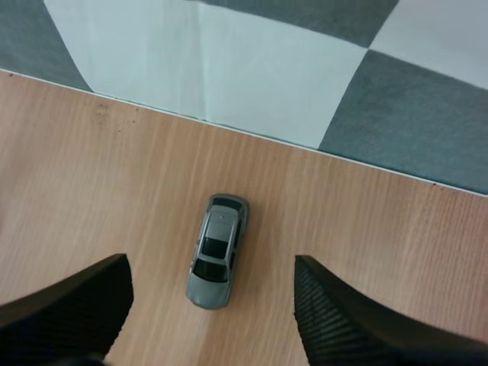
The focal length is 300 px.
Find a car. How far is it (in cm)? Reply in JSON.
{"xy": [212, 268], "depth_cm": 16.4}
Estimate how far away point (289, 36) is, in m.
0.121
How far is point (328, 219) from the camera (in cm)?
18.4
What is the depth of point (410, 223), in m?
0.183
